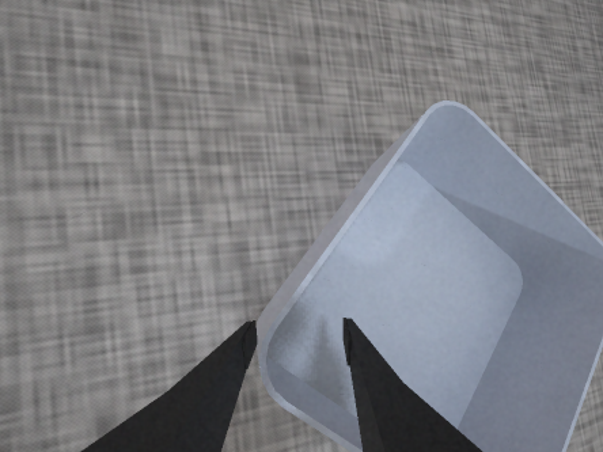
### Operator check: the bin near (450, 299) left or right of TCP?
right

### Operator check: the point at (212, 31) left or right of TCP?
left

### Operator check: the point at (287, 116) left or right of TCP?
left

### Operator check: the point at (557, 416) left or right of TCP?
right

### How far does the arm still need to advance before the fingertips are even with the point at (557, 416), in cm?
3.2

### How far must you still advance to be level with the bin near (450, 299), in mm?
119

